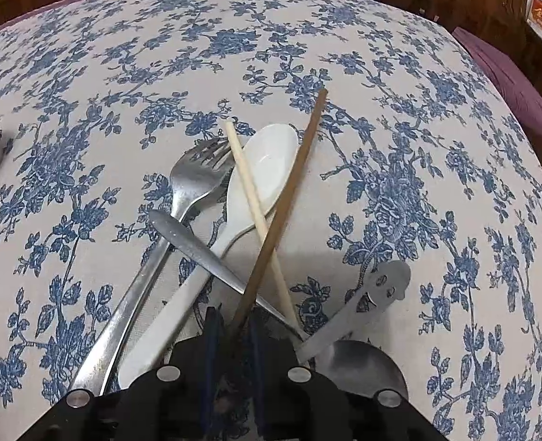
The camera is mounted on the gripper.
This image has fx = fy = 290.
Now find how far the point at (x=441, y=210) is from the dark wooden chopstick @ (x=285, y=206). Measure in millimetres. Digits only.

108

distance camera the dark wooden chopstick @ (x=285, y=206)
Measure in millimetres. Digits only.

155

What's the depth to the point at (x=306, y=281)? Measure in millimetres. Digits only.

139

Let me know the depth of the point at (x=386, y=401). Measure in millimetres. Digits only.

65

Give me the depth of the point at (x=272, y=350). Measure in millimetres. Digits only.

91

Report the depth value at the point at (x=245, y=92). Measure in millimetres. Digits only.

205

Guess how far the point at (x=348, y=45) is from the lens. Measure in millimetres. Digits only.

268

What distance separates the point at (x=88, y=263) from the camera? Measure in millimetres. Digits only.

131

